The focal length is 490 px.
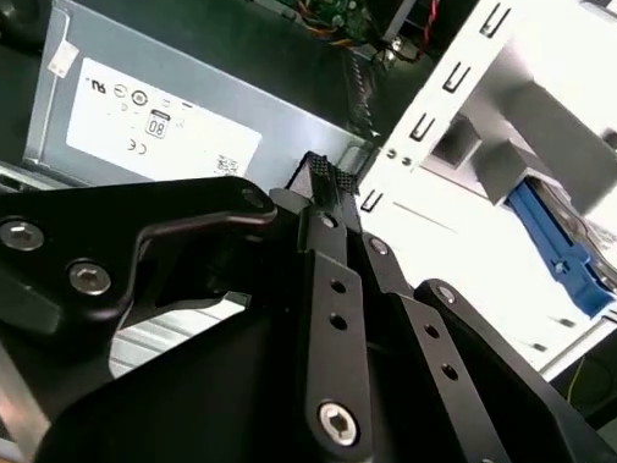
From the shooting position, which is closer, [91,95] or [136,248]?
[136,248]

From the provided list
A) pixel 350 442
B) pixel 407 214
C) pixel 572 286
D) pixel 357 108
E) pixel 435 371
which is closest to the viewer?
pixel 350 442

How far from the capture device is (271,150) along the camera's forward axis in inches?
8.22

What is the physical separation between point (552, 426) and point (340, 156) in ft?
0.462

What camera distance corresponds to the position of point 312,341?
0.248 feet

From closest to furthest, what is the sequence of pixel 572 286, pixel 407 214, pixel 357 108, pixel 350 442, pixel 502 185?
pixel 350 442
pixel 357 108
pixel 572 286
pixel 502 185
pixel 407 214

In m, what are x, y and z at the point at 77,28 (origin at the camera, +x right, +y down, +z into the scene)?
(-0.090, -0.079, 0.181)

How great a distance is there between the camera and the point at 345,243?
0.388 ft

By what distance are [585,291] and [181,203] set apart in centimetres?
23.6

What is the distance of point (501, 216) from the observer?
16.33 inches

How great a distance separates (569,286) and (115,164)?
0.795ft

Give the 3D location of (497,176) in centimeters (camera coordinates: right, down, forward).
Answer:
(14.0, -4.1, 36.1)

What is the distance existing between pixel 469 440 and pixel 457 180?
13.39 inches

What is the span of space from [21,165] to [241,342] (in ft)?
0.601

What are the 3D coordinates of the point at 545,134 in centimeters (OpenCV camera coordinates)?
(14.6, -6.0, 29.9)

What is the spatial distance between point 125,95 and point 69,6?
0.038 metres

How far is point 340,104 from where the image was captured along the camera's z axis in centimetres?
22.5

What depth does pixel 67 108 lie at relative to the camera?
0.199 metres

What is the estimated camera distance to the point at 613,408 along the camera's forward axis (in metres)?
1.781

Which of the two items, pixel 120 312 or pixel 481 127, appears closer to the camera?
pixel 120 312

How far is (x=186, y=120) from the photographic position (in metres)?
0.202

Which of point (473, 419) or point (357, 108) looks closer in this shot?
point (473, 419)

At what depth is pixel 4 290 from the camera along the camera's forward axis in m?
0.065
